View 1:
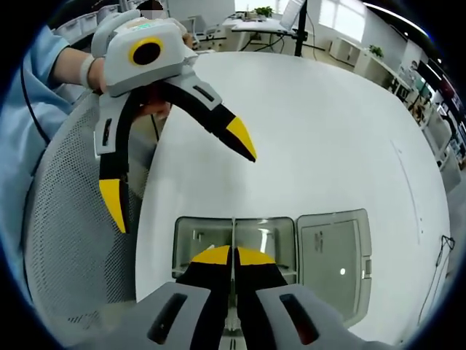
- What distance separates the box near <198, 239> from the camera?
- 17.4 centimetres
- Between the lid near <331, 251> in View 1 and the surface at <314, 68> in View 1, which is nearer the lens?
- The lid near <331, 251> in View 1
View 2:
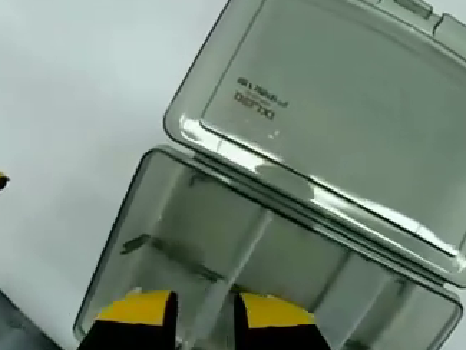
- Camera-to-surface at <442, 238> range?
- 11.5 centimetres
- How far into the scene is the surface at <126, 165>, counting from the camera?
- 17.1 centimetres
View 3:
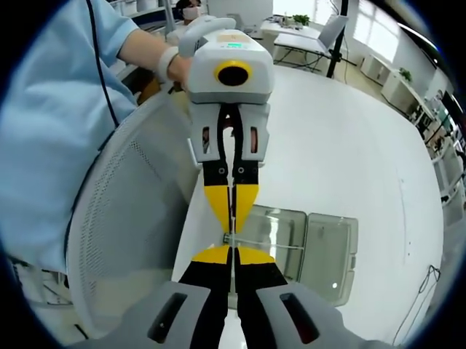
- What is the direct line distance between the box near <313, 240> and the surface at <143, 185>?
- 29.5 centimetres
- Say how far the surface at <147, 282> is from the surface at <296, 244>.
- 27.5 centimetres
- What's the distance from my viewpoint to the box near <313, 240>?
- 20.4 centimetres
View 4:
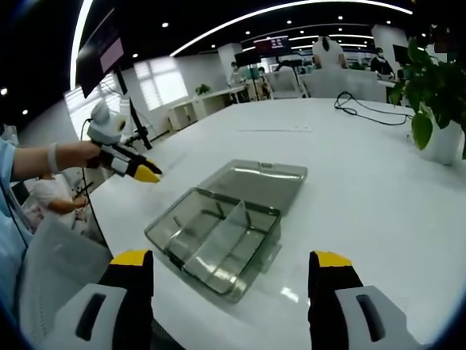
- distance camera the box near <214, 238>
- 18.1 centimetres
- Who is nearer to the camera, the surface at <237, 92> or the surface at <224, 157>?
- The surface at <224, 157>
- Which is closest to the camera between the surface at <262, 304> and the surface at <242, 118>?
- The surface at <262, 304>
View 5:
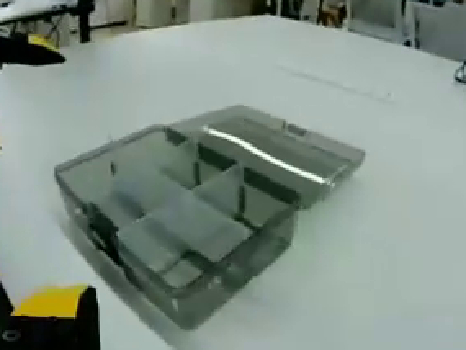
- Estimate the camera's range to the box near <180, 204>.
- 22.5 centimetres
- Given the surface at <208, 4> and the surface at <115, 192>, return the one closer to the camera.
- The surface at <115, 192>
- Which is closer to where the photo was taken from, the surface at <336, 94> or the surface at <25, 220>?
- The surface at <25, 220>
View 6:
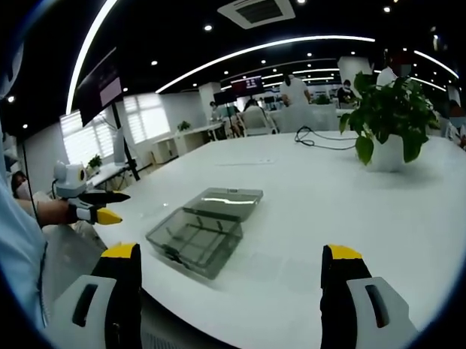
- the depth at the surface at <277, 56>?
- 402.7 centimetres
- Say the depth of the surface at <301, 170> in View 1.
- 21.1 centimetres
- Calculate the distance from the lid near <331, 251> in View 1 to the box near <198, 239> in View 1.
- 16.0 centimetres
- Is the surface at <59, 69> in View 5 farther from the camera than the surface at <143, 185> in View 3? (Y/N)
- Y
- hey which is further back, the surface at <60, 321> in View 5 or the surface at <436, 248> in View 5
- The surface at <436, 248> in View 5
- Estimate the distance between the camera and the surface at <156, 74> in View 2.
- 16.6 centimetres
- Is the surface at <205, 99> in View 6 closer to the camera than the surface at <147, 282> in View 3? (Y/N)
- N
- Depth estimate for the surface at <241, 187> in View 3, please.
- 13.5 centimetres
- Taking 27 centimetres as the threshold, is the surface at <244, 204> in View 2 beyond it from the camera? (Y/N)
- N
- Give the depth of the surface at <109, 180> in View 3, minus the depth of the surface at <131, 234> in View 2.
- 3.5 centimetres
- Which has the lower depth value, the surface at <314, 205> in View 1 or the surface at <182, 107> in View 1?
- The surface at <182, 107> in View 1
